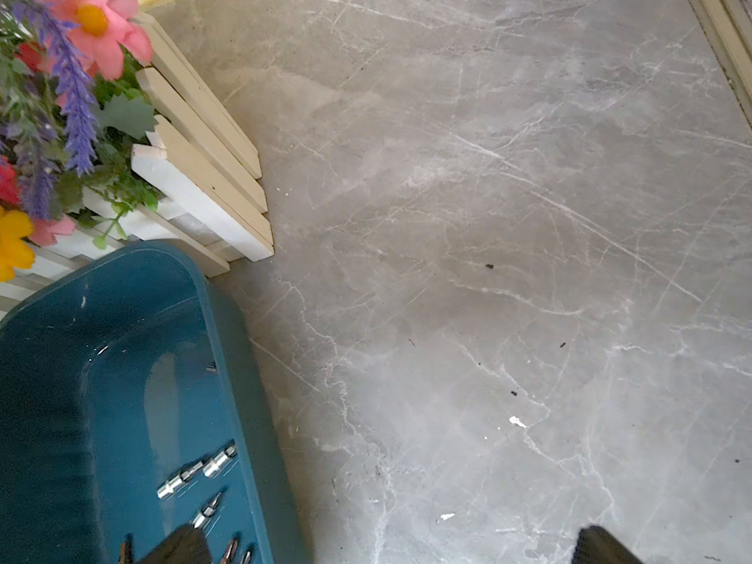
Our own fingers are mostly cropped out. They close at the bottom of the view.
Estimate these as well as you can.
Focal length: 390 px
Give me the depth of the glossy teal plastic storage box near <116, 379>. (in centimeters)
30.0
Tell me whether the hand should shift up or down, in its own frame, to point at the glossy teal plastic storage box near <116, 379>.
down
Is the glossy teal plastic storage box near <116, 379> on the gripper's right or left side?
left
